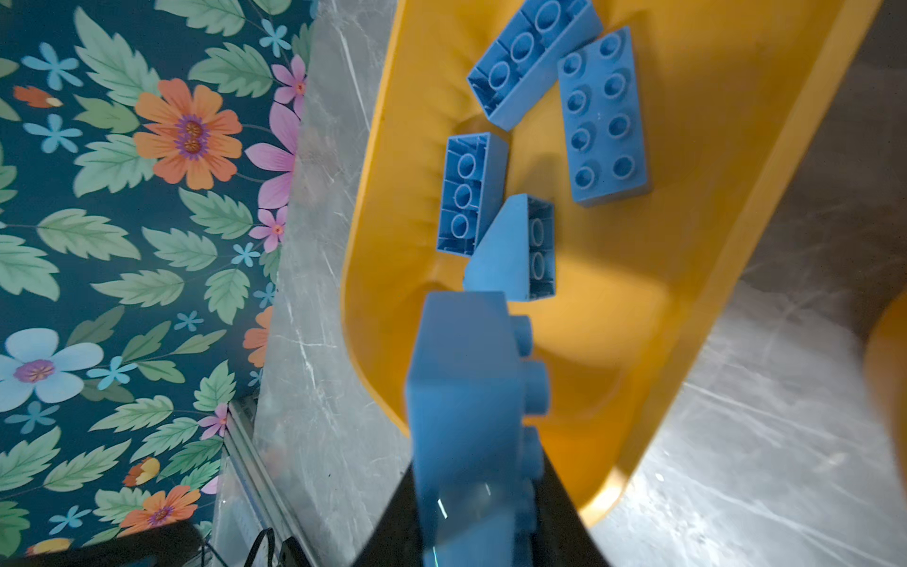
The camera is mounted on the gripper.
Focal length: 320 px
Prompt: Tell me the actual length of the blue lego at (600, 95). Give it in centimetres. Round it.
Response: Around 7 cm long.

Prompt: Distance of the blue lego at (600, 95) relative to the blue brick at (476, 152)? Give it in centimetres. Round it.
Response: My estimate is 7 cm.

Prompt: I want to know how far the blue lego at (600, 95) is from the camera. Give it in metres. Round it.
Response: Around 0.14 m.

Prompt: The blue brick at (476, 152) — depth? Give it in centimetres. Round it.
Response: Somewhere near 18 cm.

